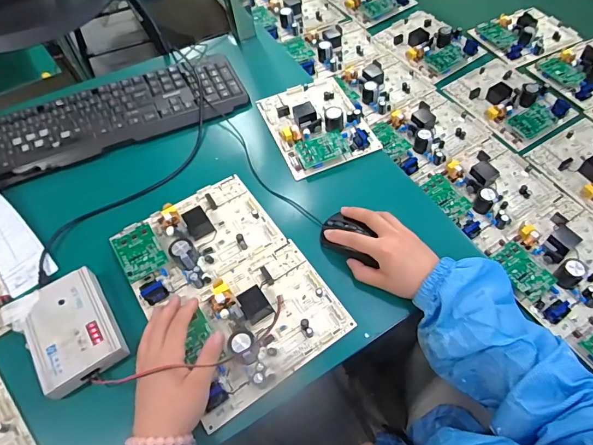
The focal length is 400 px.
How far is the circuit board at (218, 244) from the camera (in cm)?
51.0
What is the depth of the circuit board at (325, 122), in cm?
63.3
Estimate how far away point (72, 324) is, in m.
0.434
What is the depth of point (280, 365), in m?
0.433
